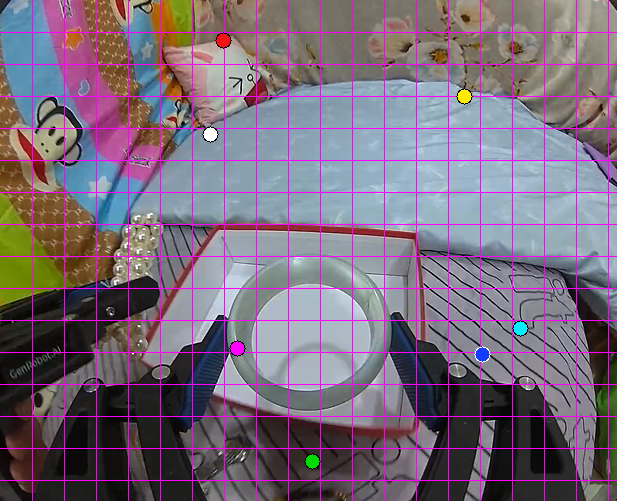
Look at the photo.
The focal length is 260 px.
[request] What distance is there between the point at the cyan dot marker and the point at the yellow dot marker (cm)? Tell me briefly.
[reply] Looks like 81.4 cm.
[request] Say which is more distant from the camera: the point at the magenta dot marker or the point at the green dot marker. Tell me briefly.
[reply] Looks like the point at the green dot marker.
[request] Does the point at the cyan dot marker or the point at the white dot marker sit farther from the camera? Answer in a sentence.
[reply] It's the point at the white dot marker.
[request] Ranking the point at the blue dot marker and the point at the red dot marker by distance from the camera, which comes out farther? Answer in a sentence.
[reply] The point at the red dot marker lies farther out.
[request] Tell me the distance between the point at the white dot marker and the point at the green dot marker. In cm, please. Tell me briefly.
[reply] 77.9 cm
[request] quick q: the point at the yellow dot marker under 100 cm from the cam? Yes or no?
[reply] yes
